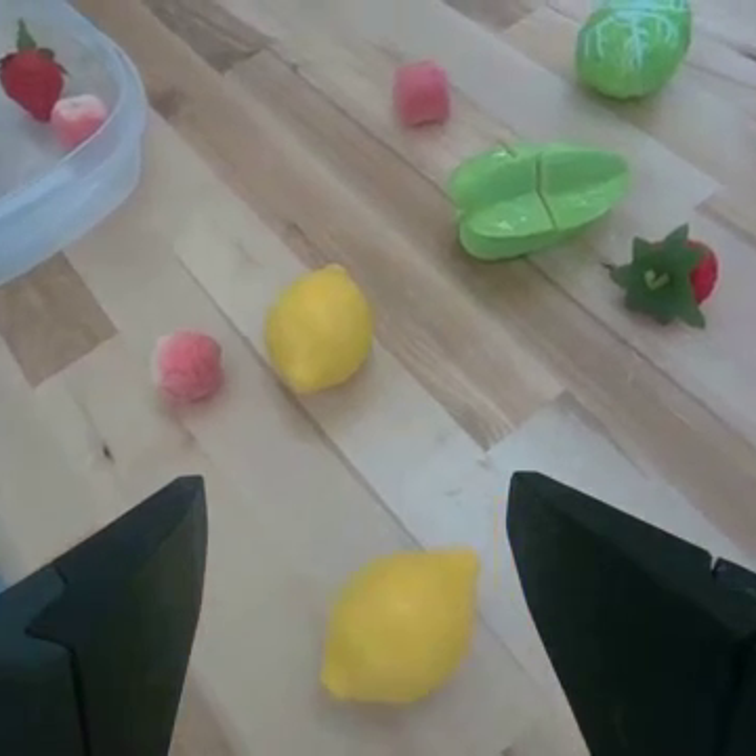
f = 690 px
Q: How far to go forward till I'm level with the yellow lemon @ (x=402, y=626)? Write None for anything that's not in the picture.
A: Around 7.3 centimetres
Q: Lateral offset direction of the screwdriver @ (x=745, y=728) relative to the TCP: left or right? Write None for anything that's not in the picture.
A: None
